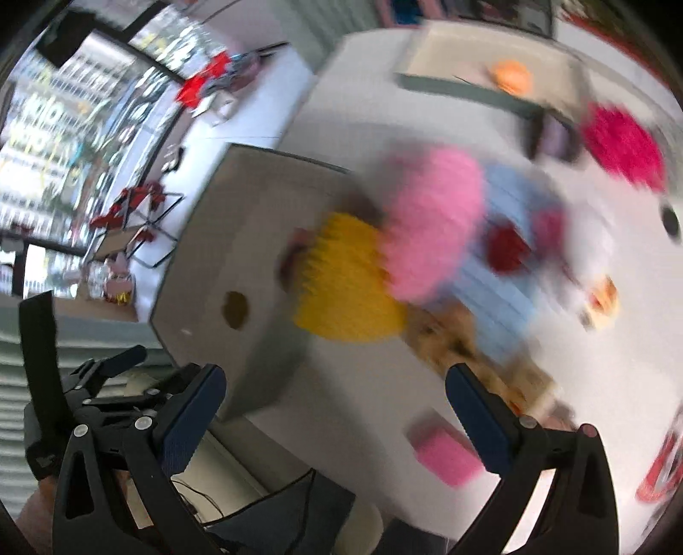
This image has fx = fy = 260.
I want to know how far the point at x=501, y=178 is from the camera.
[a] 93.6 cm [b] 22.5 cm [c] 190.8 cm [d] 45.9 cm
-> b
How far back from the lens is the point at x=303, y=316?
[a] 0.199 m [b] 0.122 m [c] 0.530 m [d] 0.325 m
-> a
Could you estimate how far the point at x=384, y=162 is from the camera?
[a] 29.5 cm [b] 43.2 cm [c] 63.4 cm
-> a
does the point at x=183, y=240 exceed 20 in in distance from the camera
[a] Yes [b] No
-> b
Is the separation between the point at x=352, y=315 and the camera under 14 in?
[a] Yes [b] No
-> a
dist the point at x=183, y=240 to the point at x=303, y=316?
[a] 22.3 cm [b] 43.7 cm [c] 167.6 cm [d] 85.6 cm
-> a
